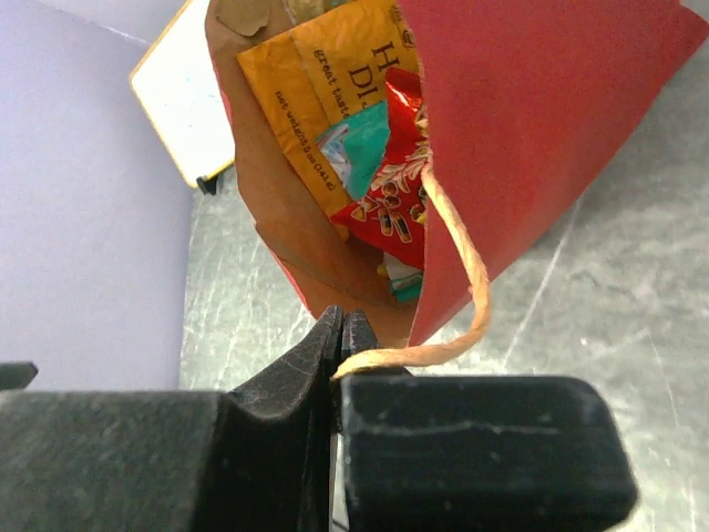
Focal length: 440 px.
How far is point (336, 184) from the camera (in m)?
0.295
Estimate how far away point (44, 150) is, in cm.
70.3
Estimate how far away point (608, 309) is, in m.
0.334
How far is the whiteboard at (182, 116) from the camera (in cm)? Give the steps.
Actual span: about 25.3 cm
Opposite edges: (166, 25), (195, 188)
Span in pixels = sqrt((195 - 166)^2 + (188 - 25)^2) = 166 px
Depth = focal length * actual span / span in pixels = 440 * 25.3 / 166 = 67.1 cm
